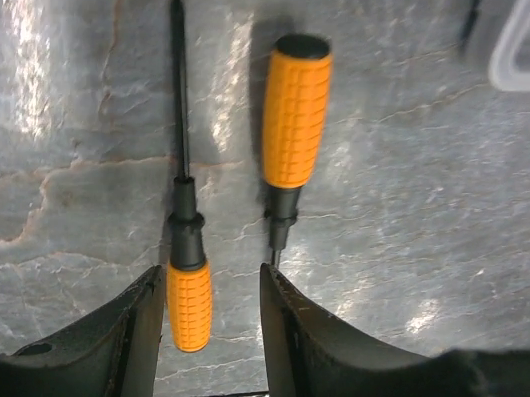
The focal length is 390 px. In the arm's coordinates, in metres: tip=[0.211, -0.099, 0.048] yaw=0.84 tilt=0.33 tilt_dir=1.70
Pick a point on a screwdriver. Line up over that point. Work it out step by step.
Screwdriver: at (297, 85)
Where the gripper would land: (198, 238)
Error right in the picture ≈ 0.033 m
Error up in the picture ≈ 0.066 m
Picture right, in the arm's axes = (cos(yaw), sin(yaw)) = (cos(0.84), sin(0.84)) = (0.667, 0.745)
Picture up, in the arm's axes = (-sin(yaw), cos(yaw)) = (-0.745, 0.667)
Move = error right × picture right + error up × picture up = 0.033 × (0.667, 0.745) + 0.066 × (-0.745, 0.667) = (-0.027, 0.069) m
New position = tip + move = (0.211, -0.099) + (-0.027, 0.069) = (0.184, -0.030) m
Length of the move = √((-0.027)² + 0.069²) = 0.074 m
Lined up before moving (within 0.02 m)? 0.074 ≥ 0.02, so no
